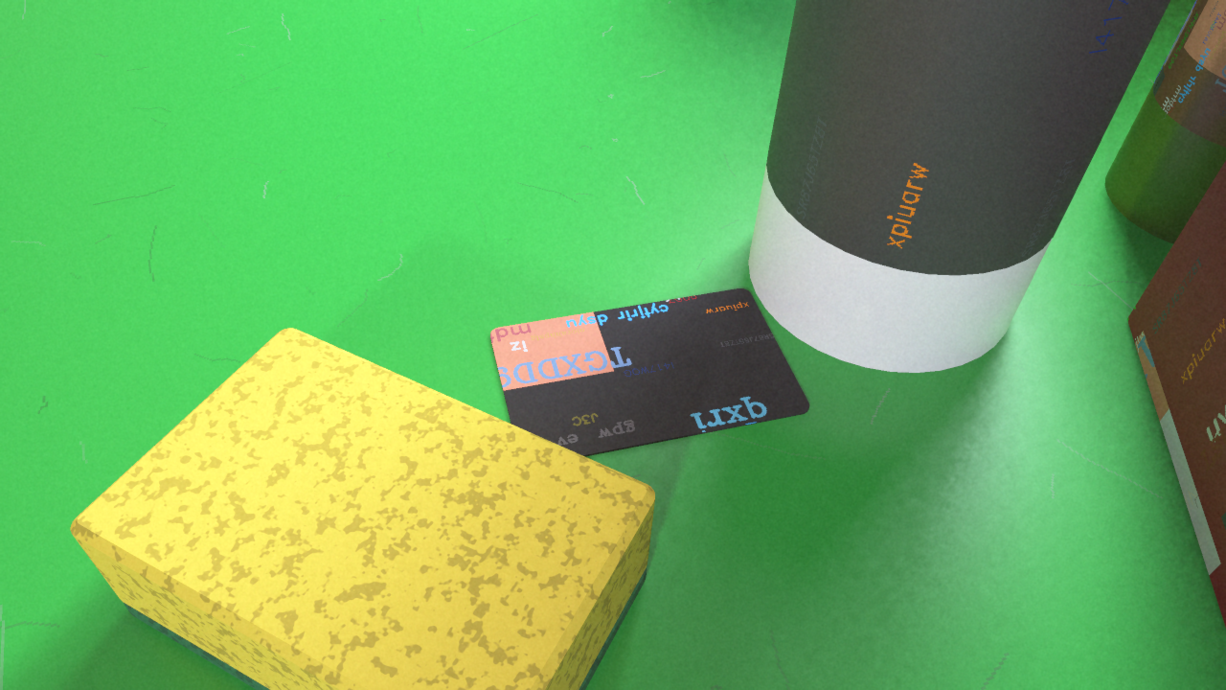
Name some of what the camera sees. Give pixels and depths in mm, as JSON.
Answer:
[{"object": "card", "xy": [646, 373], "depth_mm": 274}]

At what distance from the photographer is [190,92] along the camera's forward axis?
37.2cm

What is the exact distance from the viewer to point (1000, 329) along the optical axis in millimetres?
280

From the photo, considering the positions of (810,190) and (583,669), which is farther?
(810,190)

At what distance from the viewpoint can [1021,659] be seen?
217 mm

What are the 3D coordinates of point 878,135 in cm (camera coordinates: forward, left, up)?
(22.7, -6.6, 5.2)

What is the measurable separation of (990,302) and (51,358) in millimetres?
275

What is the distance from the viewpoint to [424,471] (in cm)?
20.2

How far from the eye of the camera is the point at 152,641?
0.213 m

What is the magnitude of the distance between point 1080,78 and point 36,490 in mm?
278

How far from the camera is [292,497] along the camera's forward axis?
196 millimetres

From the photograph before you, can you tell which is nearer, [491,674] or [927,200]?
[491,674]

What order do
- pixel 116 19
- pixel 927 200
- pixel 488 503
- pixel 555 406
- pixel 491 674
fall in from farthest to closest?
pixel 116 19, pixel 555 406, pixel 927 200, pixel 488 503, pixel 491 674

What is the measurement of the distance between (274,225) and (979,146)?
227 millimetres

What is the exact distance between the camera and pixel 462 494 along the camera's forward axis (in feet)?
0.650

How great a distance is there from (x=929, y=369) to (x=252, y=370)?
7.57 inches

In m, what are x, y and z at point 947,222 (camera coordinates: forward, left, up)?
(0.237, -0.087, 0.032)

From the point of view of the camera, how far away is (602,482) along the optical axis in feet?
0.660
